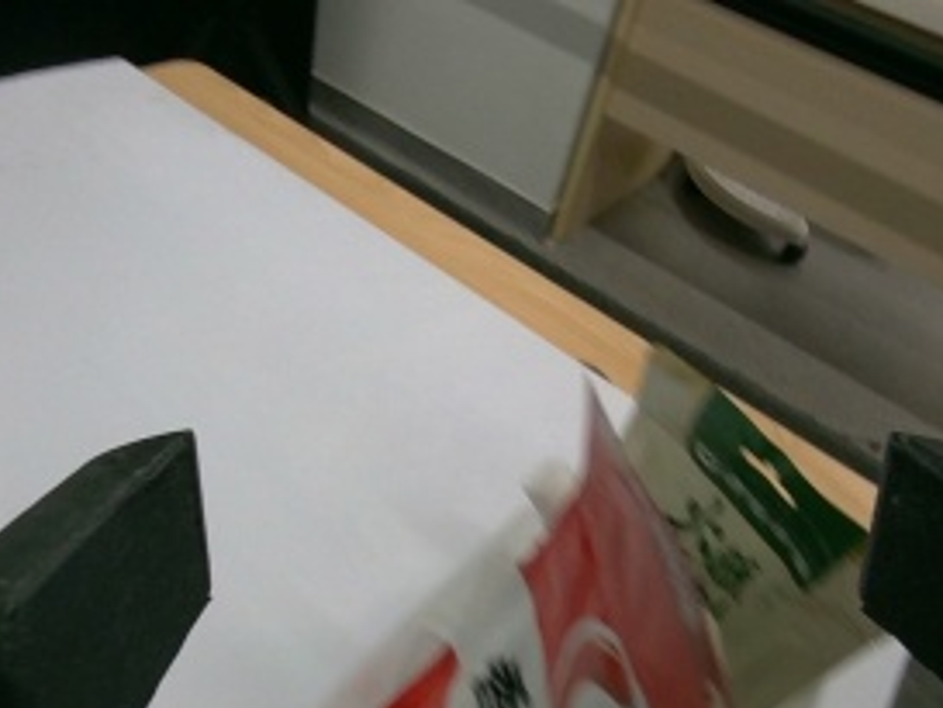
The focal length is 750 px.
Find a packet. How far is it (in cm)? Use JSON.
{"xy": [772, 543], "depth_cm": 28.7}
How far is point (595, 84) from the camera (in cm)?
149.0
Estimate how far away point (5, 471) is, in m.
0.382
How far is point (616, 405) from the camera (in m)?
0.509
